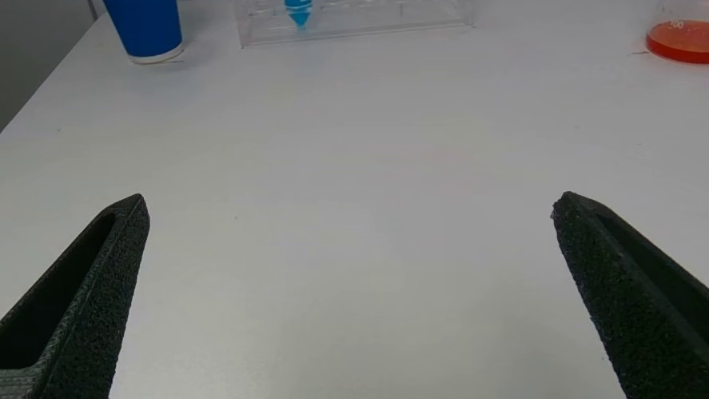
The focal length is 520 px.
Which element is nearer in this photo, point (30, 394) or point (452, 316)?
point (30, 394)

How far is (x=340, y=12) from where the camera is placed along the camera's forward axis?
22.97 inches

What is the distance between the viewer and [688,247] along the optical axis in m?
0.292

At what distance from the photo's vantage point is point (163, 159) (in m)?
0.386

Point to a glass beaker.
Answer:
[702,12]

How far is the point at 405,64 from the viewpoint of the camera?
0.491 m

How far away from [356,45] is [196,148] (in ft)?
0.715

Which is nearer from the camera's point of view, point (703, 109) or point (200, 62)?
point (703, 109)

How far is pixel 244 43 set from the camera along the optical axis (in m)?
0.548

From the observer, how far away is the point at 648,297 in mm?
90

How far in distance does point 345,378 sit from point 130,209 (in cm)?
15.5

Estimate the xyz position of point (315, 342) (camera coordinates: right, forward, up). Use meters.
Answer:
(-0.020, 0.251, -0.071)

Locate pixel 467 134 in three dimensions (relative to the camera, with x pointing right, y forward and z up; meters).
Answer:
(0.082, 0.391, 0.047)

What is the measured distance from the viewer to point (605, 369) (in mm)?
235

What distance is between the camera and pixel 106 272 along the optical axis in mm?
94

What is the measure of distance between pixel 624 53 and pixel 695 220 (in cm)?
22.7

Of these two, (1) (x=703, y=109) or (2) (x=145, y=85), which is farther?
(2) (x=145, y=85)

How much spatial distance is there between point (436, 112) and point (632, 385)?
1.120ft
